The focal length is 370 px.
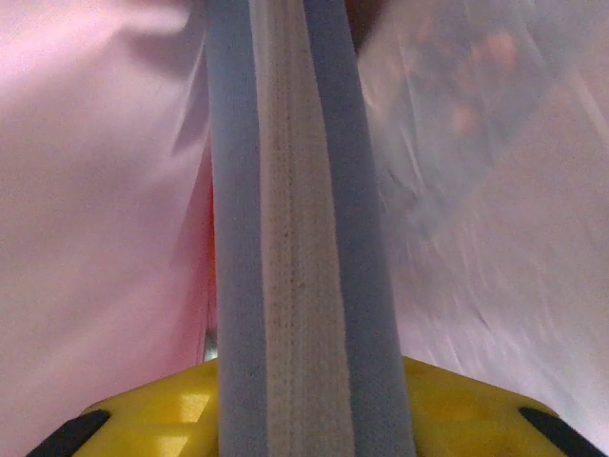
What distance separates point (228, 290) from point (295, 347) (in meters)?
0.014

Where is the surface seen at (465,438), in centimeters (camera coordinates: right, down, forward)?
(2.5, 3.2, 5.7)

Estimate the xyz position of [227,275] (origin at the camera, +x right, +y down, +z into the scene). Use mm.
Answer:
(-13, 7, 61)

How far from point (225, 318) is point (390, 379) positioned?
1.09 inches

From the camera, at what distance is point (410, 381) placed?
0.072 m

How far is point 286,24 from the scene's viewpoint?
66 mm

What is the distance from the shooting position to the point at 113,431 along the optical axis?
0.058 m

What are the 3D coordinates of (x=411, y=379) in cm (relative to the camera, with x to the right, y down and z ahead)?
(2.1, 2.9, 7.3)

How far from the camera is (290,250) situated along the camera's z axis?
5.7 centimetres

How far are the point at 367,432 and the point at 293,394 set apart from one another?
1.2 centimetres

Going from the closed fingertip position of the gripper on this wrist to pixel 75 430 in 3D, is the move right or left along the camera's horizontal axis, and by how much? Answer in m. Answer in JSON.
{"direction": "left", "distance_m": 0.038}

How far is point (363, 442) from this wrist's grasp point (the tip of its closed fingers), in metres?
0.041

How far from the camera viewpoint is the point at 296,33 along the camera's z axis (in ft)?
0.215

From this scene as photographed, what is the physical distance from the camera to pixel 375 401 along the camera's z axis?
0.181 feet

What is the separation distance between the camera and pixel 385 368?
57 mm

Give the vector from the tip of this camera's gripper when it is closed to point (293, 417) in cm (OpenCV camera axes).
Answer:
(-0.3, -0.9, -4.1)

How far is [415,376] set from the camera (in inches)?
2.93

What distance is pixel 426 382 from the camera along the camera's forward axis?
0.072 meters

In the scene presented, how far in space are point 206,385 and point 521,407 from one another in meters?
0.057
